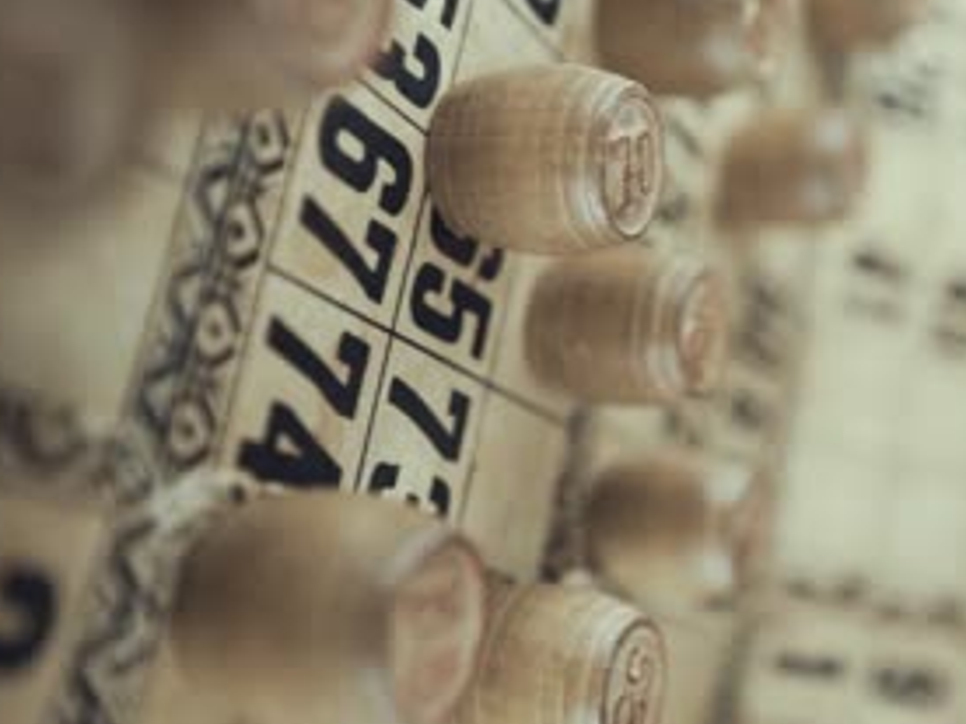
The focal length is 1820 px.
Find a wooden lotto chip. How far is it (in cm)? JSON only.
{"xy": [330, 610], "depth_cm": 14.0}
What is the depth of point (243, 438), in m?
0.154
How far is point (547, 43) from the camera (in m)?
0.195
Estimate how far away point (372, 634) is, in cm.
13.9
